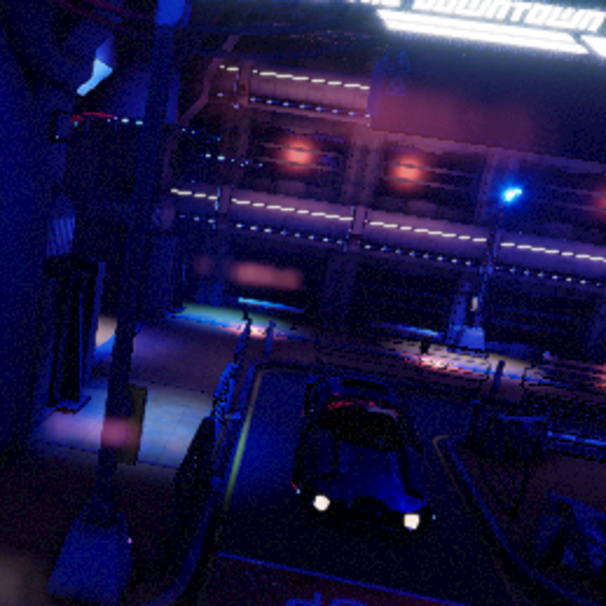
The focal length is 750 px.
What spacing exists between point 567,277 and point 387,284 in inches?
254

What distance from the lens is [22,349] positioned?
453 inches

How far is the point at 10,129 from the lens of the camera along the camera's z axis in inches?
421

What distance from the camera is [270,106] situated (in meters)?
28.5

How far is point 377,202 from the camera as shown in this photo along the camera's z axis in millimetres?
29718

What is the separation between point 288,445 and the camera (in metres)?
15.4

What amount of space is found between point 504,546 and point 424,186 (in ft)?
64.2

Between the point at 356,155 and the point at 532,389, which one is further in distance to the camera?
the point at 356,155

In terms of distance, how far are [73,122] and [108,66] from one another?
4.52m

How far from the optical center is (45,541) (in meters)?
9.14

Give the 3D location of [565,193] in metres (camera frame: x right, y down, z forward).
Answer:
(9.41, -3.98, 29.94)

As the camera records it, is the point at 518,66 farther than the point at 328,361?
No

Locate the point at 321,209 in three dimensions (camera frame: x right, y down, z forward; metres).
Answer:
(0.47, -3.43, 28.73)

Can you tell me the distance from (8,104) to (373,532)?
867 centimetres

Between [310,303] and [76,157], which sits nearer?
[76,157]

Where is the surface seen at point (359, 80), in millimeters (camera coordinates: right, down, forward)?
(1769, -7941, 28119)

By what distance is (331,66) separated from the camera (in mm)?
28993

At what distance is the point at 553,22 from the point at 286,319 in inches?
891

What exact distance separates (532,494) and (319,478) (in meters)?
5.44

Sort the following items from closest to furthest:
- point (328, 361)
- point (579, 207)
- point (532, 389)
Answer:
1. point (328, 361)
2. point (532, 389)
3. point (579, 207)

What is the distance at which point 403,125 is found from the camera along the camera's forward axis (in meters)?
7.65

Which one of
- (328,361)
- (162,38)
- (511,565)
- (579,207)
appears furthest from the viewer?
(579,207)

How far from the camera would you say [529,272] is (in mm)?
29494
